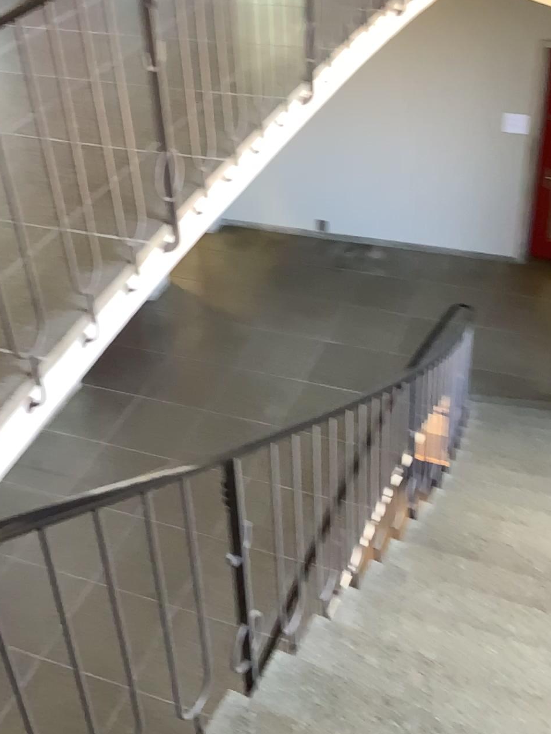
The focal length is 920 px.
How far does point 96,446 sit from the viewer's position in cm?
271

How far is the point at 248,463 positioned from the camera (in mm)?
2598

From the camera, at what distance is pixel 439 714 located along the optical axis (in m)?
2.85

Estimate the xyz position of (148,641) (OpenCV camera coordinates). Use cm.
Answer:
(-29, 62, 216)

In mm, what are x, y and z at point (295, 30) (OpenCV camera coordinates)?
(89, -1460, 3907)

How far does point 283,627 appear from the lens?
9.76 feet

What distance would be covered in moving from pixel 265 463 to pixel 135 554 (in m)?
0.65

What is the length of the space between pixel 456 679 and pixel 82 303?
1692mm

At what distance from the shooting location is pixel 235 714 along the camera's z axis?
8.80ft

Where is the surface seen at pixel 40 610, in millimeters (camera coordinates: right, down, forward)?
(-445, 459, 1780)

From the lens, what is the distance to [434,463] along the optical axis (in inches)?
181

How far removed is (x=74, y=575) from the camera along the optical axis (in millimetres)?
1896

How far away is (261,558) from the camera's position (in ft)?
9.03

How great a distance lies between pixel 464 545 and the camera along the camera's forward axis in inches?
169

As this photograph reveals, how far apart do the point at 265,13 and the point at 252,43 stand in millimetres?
187
